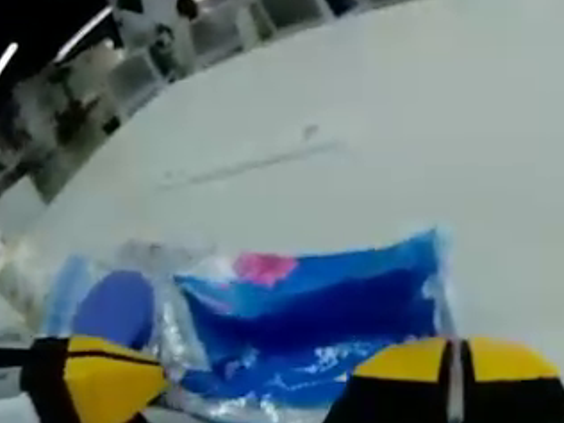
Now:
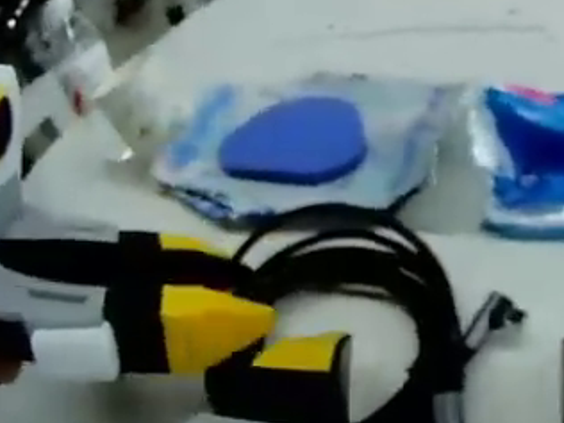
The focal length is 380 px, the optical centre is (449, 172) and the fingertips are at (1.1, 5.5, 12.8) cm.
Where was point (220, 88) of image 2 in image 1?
[72, 262]
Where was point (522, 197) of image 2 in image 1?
[215, 390]
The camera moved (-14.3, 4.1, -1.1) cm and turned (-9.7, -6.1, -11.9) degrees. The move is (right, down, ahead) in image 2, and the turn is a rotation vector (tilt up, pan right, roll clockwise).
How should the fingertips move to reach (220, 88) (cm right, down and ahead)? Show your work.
Match in image 1: (72, 262)
Lens distortion: too large to triangulate
Estimated depth: about 26.2 cm
Right of the camera: about -18.6 cm
Down from the camera: about -6.9 cm
From the fingertips = (right, down, depth) - fingertips = (-18.6, -6.9, 26.2) - (1.1, 5.5, 12.8) = (-19.7, -12.4, 13.4) cm
Is that point where the fingertips would close? no
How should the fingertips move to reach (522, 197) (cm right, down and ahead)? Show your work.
Match in image 1: (215, 390)
Lens distortion: too large to triangulate
Estimated depth: about 17.3 cm
Right of the camera = (x - centre x) * depth / focal length = (522 - 449) * 17.3 / 380 = 3.3 cm
Down from the camera = (y - centre y) * depth / focal length = (197 - 172) * 17.3 / 380 = 1.1 cm
From the fingertips = (right, down, depth) - fingertips = (3.3, 1.1, 17.3) - (1.1, 5.5, 12.8) = (2.2, -4.4, 4.5) cm
Is that point where the fingertips would close? no
